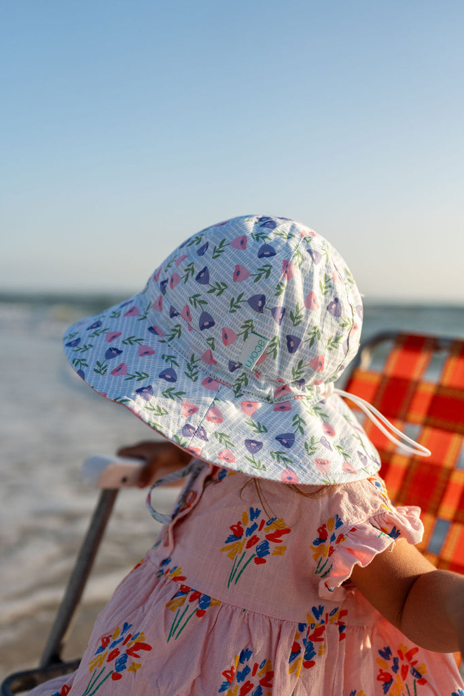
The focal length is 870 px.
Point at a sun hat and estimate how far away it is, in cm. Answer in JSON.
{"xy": [239, 351], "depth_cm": 71.4}
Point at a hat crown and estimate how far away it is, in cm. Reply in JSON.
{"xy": [258, 305], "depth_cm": 71.0}
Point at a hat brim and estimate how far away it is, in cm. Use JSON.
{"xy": [216, 404], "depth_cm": 71.1}
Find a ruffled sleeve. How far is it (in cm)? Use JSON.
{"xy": [367, 544], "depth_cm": 70.0}
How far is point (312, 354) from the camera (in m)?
0.723
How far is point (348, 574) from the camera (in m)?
0.703
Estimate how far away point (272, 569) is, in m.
0.743
